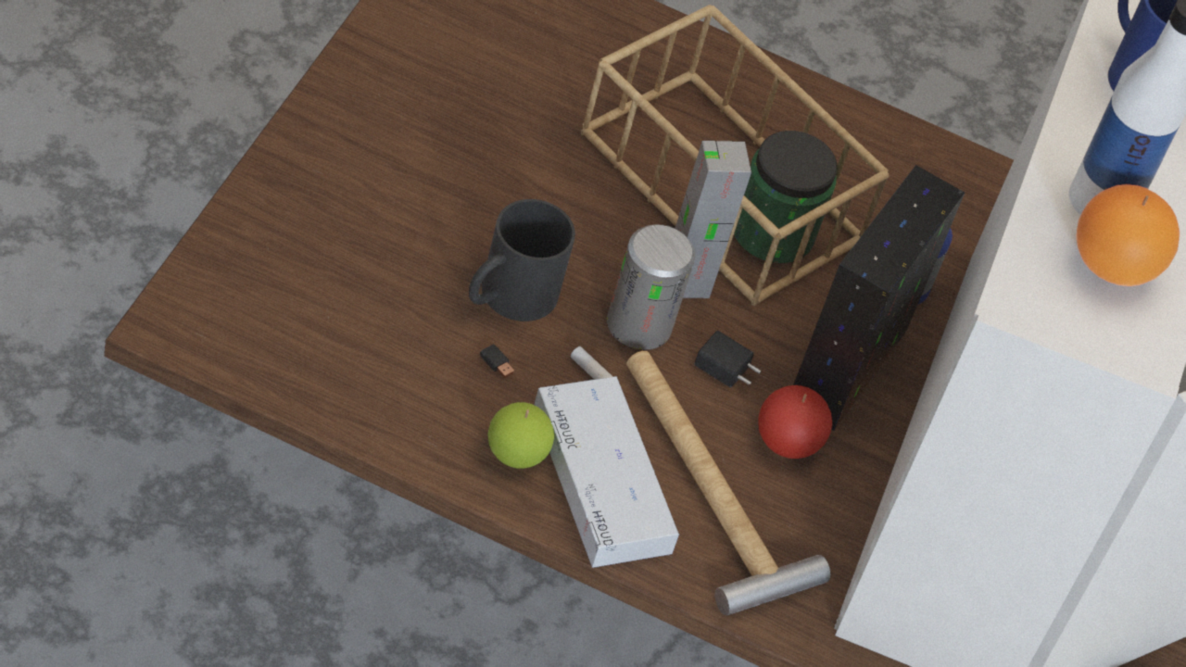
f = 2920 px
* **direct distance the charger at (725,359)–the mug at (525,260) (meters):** 0.22
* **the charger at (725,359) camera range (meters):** 2.88
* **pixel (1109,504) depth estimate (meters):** 2.47
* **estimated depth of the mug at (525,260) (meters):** 2.82
